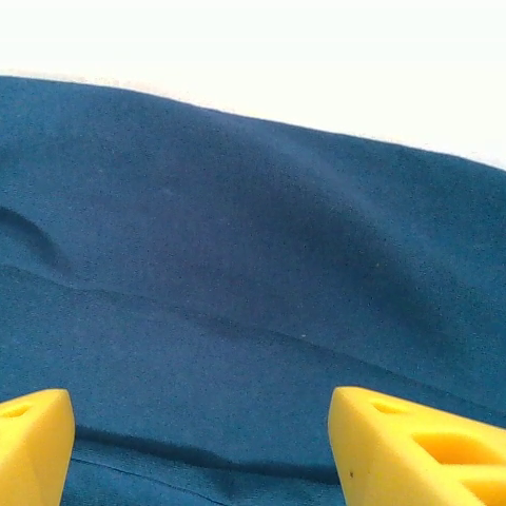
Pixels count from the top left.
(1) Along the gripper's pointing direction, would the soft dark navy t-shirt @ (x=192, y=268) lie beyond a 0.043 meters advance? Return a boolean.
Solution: True
